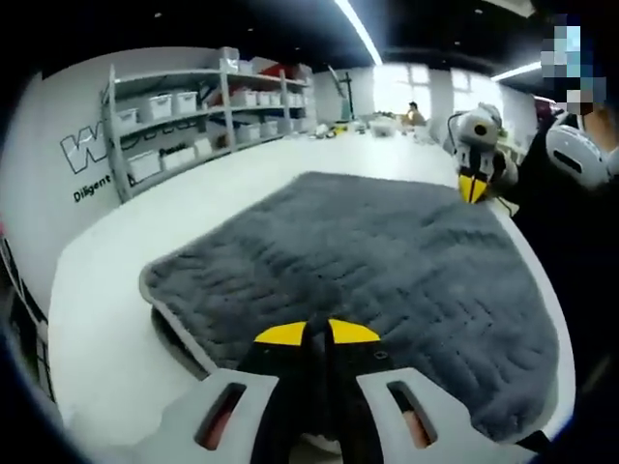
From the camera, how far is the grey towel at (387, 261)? Approximately 15.7cm.
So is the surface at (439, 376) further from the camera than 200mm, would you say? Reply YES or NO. NO
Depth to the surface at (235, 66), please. It's 202.4cm away.
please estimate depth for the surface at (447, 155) Close to 62.6cm.
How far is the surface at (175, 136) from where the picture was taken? About 206.5cm.
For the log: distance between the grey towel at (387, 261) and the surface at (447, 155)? Straight line: 72.8cm.
